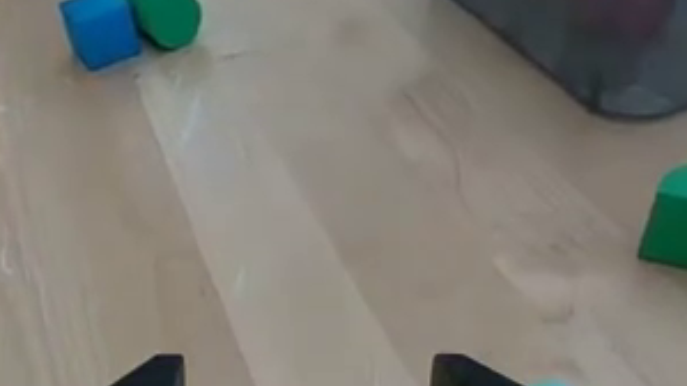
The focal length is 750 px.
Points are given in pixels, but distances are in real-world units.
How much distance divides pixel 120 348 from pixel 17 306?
0.050 m

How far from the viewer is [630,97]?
0.321 m

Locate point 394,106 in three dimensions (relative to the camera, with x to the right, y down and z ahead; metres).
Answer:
(0.021, -0.038, 0.349)

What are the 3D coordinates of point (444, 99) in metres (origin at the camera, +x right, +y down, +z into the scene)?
(0.044, -0.041, 0.350)

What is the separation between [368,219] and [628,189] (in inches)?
3.85

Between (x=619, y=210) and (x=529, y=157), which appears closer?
(x=619, y=210)

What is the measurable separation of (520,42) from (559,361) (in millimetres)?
180

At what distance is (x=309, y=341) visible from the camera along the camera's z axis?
0.247m

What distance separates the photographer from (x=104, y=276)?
0.897 feet

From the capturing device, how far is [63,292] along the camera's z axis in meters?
0.268

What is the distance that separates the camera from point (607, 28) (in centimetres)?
30.7

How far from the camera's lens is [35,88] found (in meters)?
0.384

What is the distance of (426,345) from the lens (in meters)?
0.244

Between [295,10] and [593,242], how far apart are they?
22.5 centimetres

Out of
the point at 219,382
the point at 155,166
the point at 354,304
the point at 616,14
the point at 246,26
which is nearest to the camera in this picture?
the point at 219,382

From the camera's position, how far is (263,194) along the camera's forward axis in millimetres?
307

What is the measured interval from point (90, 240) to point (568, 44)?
214mm

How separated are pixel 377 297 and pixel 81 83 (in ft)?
0.705

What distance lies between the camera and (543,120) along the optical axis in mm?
335

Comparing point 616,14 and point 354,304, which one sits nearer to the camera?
point 354,304

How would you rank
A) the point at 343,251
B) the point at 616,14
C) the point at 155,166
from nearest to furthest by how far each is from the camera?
the point at 343,251
the point at 616,14
the point at 155,166

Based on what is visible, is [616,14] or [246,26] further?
[246,26]

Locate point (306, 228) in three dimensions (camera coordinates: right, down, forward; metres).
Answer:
(-0.015, 0.014, 0.290)
